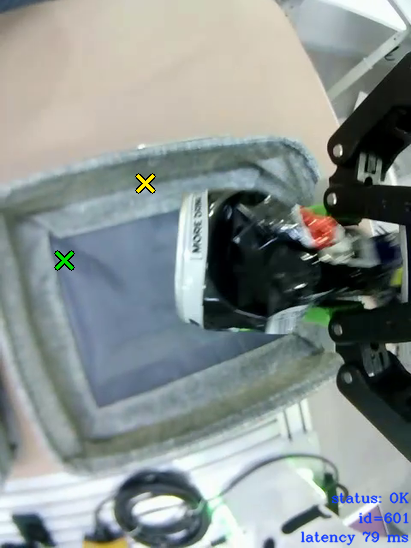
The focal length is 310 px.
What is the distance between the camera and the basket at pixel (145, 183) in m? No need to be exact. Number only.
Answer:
0.28
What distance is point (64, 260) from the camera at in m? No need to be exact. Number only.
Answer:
0.26
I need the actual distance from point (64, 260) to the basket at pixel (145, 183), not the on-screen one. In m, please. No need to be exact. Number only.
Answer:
0.10
